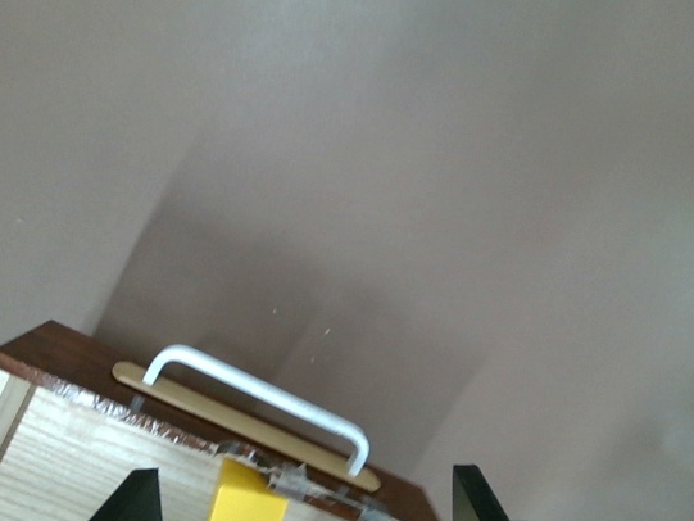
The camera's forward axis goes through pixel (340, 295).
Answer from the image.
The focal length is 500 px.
Compute the offset of the white handle from the fingertips (where they meet when closed) in the camera frame, x right, y down, z forward, in inches.
[-3.3, -0.6, 6.5]
